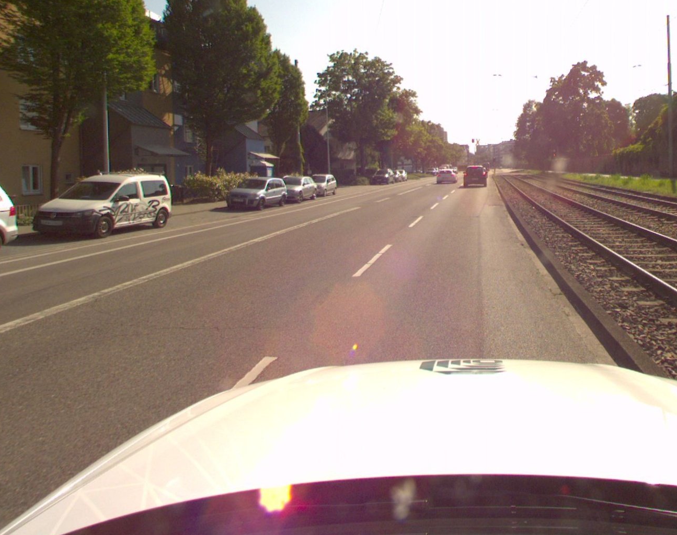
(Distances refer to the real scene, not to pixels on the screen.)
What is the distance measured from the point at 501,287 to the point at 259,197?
20.3 meters

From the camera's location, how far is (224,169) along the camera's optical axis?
3707cm

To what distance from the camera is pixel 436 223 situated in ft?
46.2

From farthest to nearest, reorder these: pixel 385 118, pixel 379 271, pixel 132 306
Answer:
pixel 385 118 → pixel 379 271 → pixel 132 306

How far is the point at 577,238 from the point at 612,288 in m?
4.37

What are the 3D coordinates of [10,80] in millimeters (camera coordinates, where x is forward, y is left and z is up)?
(23106, 12987, 7691)

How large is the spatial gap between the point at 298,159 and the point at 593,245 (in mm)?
35591

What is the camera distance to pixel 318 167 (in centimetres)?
5266

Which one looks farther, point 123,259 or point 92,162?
point 92,162

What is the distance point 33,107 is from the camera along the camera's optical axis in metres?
24.3

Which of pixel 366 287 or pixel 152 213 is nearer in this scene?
pixel 366 287

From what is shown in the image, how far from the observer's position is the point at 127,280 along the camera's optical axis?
825 cm

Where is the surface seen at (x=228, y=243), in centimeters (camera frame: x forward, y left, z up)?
(1199, 226, 59)

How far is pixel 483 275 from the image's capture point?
712cm

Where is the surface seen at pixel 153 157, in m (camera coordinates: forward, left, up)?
(27.40, 8.89, 5.55)

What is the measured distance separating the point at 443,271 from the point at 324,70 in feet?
169

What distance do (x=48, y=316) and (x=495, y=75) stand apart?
20543 millimetres

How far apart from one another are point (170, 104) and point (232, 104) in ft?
16.6

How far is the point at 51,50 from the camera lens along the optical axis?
19.4 m

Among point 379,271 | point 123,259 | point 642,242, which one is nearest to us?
point 379,271

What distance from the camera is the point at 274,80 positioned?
32.4m

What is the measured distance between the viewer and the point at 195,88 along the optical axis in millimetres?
28584

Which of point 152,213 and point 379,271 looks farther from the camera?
point 152,213
